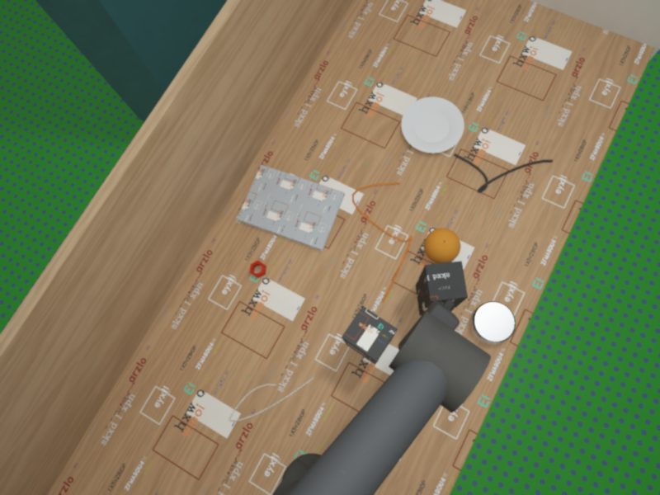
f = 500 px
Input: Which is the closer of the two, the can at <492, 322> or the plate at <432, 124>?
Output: the can
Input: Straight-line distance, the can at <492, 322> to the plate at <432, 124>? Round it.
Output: roughly 47 cm
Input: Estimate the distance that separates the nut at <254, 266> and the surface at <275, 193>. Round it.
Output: roughly 17 cm
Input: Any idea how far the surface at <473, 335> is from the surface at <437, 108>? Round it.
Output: roughly 52 cm
